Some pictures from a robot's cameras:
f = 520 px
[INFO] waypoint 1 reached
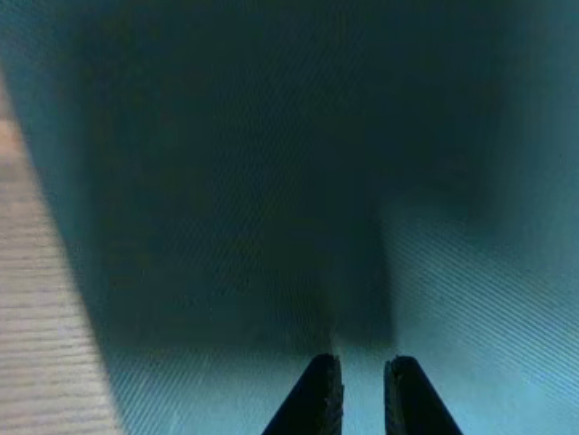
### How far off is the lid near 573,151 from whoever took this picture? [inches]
about 6.2in

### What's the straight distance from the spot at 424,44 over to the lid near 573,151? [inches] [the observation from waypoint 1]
about 2.4in

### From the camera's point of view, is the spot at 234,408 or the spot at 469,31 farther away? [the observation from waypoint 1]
the spot at 234,408

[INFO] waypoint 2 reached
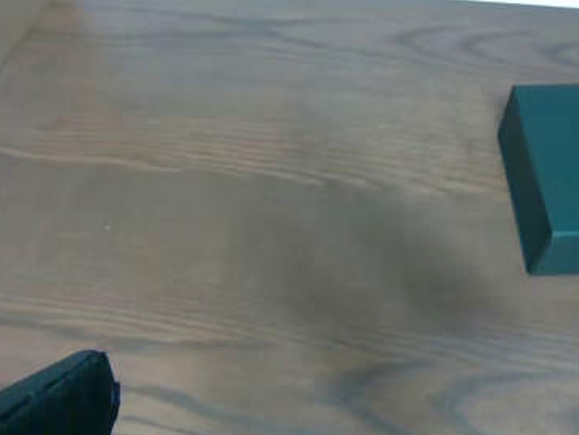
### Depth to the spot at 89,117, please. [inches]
about 26.3in

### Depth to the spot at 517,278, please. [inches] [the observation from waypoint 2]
about 19.0in

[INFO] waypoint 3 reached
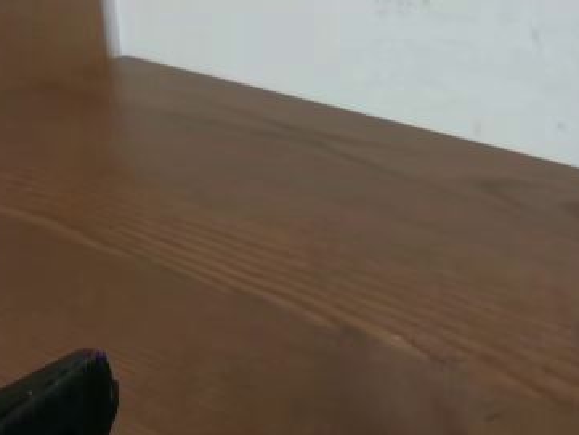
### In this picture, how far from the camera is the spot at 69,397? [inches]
about 3.5in

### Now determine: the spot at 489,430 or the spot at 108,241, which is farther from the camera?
the spot at 108,241

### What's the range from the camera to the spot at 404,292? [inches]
about 14.6in

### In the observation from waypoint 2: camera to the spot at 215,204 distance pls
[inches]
about 22.7in

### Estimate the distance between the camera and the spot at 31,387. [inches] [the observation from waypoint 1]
about 7.6in

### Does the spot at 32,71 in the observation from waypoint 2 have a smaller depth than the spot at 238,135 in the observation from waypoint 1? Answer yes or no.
no

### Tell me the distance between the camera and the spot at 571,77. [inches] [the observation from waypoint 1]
about 6.0in

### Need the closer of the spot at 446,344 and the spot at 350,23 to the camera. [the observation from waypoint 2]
the spot at 446,344

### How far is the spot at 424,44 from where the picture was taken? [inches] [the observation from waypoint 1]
about 6.0in

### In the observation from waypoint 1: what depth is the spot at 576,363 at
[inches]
about 6.9in

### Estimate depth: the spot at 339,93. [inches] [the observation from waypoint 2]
about 25.2in

